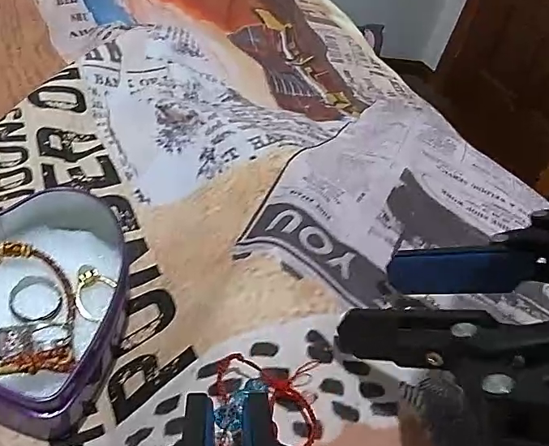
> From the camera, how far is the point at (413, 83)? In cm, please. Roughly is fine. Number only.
214
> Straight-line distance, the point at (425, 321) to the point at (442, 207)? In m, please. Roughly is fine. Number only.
0.18
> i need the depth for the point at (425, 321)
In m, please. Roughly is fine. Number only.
0.15
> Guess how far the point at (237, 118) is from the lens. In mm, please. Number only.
311
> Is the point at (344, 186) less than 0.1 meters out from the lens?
no
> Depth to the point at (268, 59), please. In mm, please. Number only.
518
